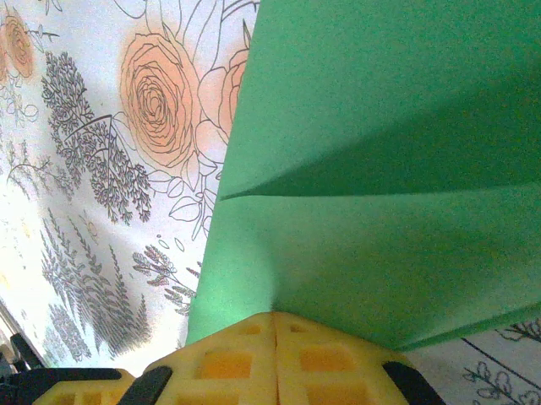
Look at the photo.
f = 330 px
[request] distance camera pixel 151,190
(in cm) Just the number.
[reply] 11.4
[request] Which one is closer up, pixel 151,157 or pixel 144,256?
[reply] pixel 151,157
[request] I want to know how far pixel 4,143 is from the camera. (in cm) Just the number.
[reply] 21.1
